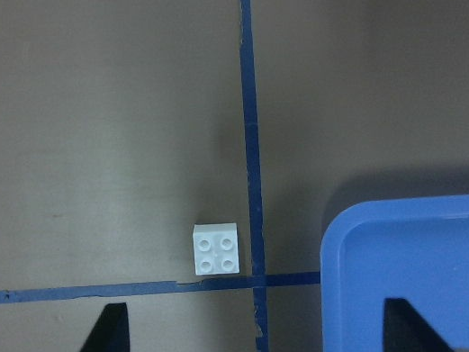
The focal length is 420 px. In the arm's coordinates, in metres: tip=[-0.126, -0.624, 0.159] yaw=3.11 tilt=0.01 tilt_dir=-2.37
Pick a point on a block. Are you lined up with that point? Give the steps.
Block: at (214, 239)
Spot straight below the gripper: (236, 214)
Error right in the picture ≈ -0.017 m
Error up in the picture ≈ -0.015 m
Picture right, in the arm's axes = (cos(yaw), sin(yaw)) = (cos(3.11), sin(3.11)) = (-1.000, 0.032)
Picture up, in the arm's axes = (-sin(yaw), cos(yaw)) = (-0.032, -1.000)
Move = error right × picture right + error up × picture up = -0.017 × (-1.000, 0.032) + (-0.015) × (-0.032, -1.000) = (0.017, 0.014) m
Goal = tip + move = (-0.126, -0.624) + (0.017, 0.014) = (-0.109, -0.610) m
Length of the move = √(0.017² + 0.014²) = 0.022 m
Lined up (within 0.02 m)? 0.022 ≥ 0.02, so no
